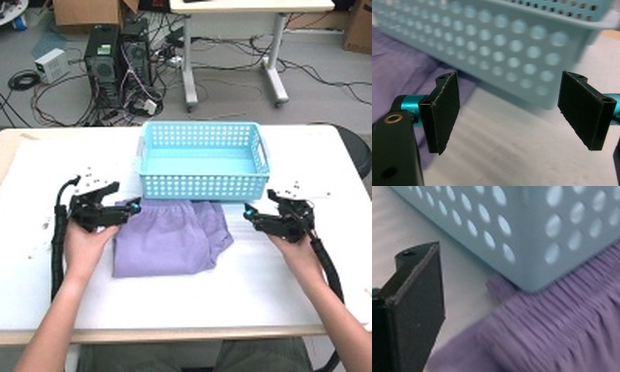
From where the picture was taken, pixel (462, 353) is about 17 centimetres away.
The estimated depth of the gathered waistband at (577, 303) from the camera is 17 centimetres.
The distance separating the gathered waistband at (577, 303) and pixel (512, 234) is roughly 5 centimetres.
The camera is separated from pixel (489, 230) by 17 centimetres.
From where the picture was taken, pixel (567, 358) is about 15 centimetres away.
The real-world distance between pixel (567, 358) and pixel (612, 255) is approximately 7 centimetres.
